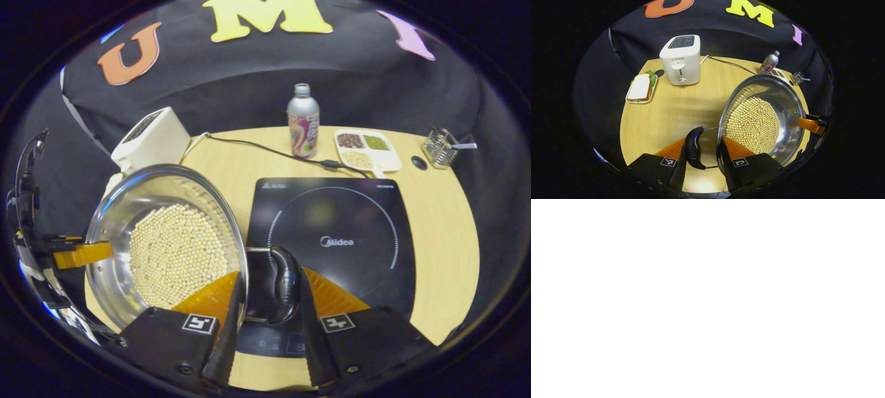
**How much distance separates the camera from the table at x=674, y=110? A rough figure will do. Don't use digits.**
twenty centimetres

**Which of these is closer to the viewer: the small tray at x=649, y=99 or point x=764, y=155?**
point x=764, y=155

**At what distance from the camera does point x=756, y=102 appear? A rough figure will do. Don't use digits.**
nineteen centimetres

